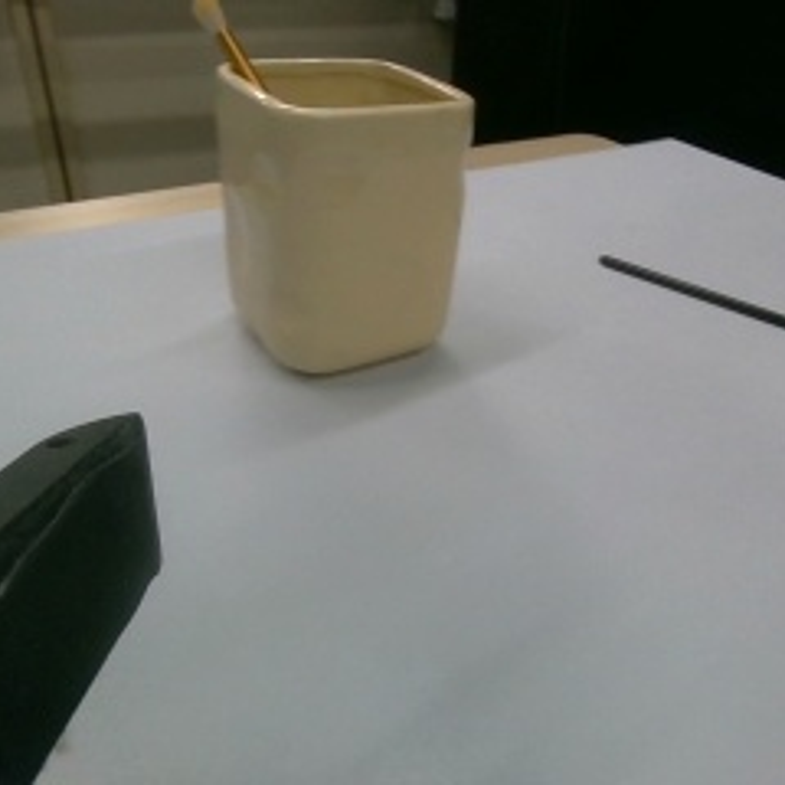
1. Does the left half of the photo contain less or more of the wooden-handled brush at pixel (224, 44) than the right half?
More.
2. If a flash went off at the camera, which object would its light reach first, the cream square cup at pixel (341, 214) or the thin black brush at pixel (747, 312)?
The cream square cup.
3. Numbering them 1 and 2 from the left in this photo, which gets number 1, the wooden-handled brush at pixel (224, 44) or the thin black brush at pixel (747, 312)?
The wooden-handled brush.
4. Which of the cream square cup at pixel (341, 214) or the wooden-handled brush at pixel (224, 44) sits with a smaller gap to the image's lower border?
The cream square cup.
5. In a mirrored, selfie-style preview of this shot, which way from the cream square cup at pixel (341, 214) is the thin black brush at pixel (747, 312): right or left?
Left.
